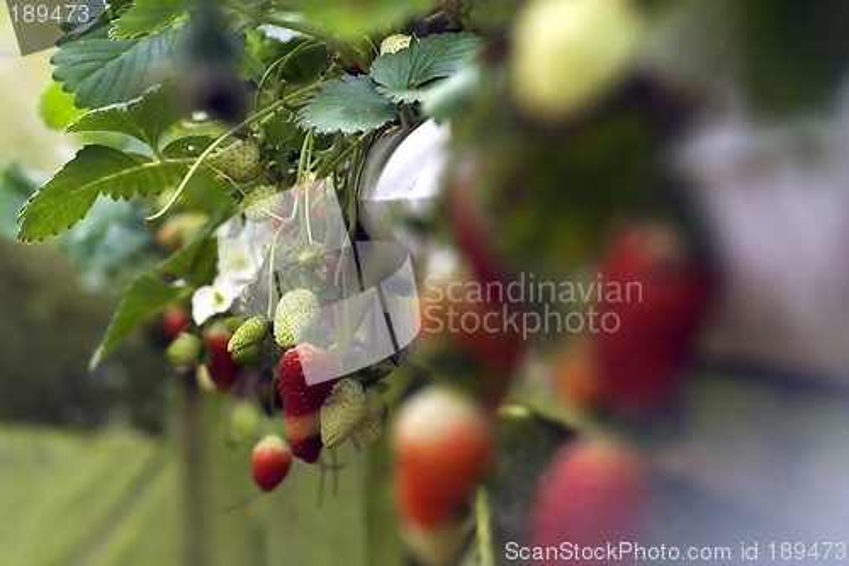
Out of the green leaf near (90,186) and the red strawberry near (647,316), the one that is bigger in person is the green leaf.
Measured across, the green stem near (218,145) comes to 0.3 cm.
